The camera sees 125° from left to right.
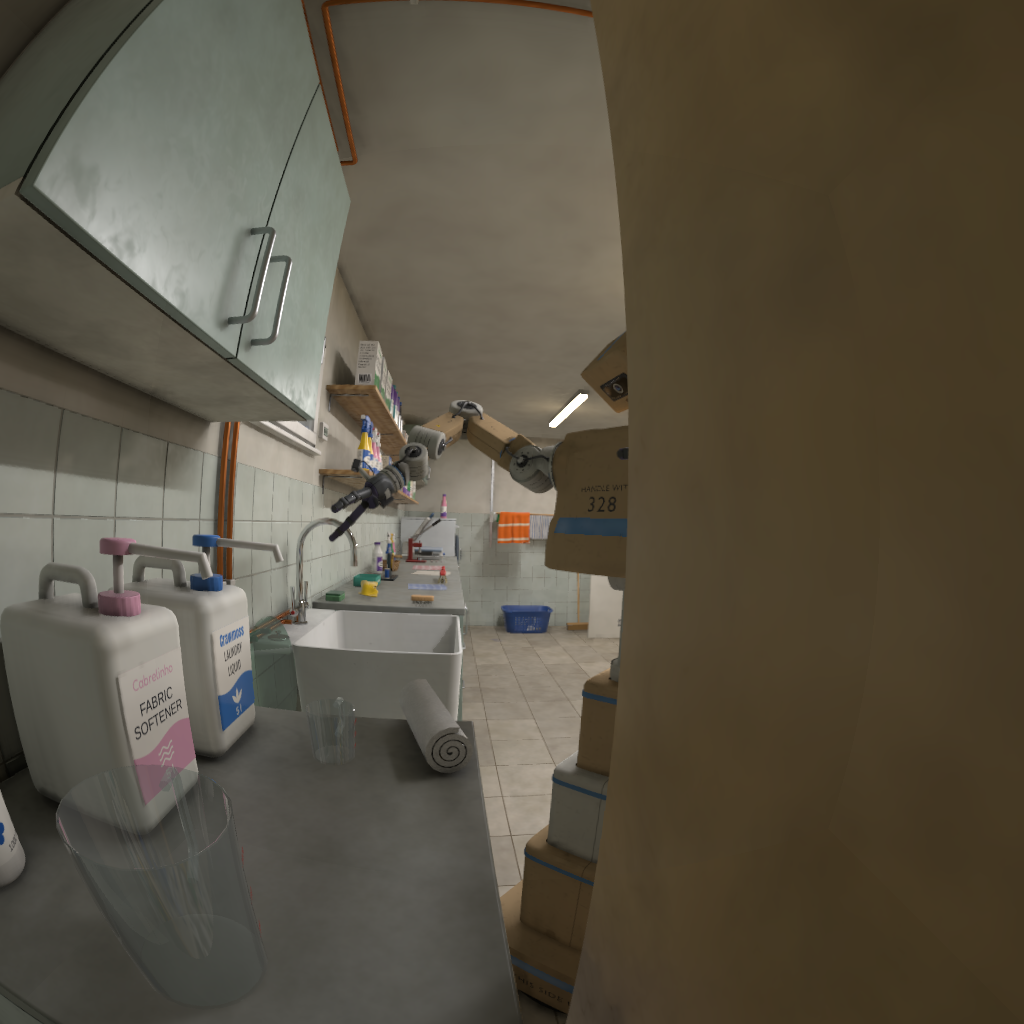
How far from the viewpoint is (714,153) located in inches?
6.71

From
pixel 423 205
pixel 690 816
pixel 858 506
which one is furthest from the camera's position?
pixel 423 205

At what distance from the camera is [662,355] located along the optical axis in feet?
0.828

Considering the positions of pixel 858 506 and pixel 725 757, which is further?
pixel 725 757

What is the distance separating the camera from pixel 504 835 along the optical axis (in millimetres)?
1523

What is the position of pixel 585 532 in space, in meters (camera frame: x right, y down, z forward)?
(0.144, 0.040, 0.911)

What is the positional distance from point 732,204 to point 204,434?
3.430 ft

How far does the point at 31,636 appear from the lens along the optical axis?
0.878ft

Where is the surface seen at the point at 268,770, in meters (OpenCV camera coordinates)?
(-0.319, 0.339, 0.491)

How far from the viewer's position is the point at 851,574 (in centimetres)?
11.4

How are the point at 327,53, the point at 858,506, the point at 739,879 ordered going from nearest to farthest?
1. the point at 858,506
2. the point at 739,879
3. the point at 327,53

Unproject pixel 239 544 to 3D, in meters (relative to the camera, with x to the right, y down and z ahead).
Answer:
(-0.365, 0.044, 0.554)

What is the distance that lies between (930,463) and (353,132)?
148.5 cm

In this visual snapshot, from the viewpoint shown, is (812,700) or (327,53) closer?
(812,700)

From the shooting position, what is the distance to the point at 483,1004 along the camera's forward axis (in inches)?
7.61

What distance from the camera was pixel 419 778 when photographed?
53.3 centimetres

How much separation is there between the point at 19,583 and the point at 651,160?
0.787 m

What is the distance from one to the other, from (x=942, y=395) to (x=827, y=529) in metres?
0.058

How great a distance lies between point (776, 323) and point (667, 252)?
121 mm

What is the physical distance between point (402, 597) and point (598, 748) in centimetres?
132.7

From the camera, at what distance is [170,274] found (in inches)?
13.29

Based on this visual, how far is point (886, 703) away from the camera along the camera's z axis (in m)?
0.092

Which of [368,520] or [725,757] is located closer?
[725,757]
